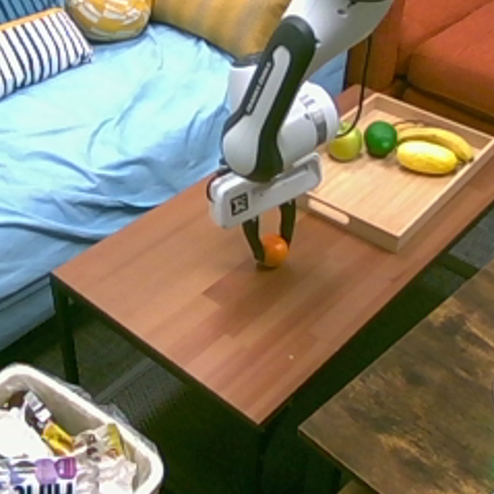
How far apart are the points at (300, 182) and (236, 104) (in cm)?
19.7
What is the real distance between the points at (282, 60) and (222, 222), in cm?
33.5
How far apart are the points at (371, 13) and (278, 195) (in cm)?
40.4
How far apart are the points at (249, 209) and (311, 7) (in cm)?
39.6
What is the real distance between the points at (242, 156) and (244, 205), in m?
0.19
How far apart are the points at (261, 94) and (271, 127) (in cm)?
4.4
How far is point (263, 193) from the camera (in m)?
1.27
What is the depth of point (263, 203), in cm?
127.8
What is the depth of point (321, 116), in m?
1.12
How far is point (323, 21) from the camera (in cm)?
96.2
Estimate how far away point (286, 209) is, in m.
1.32
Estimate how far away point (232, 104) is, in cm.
119.1
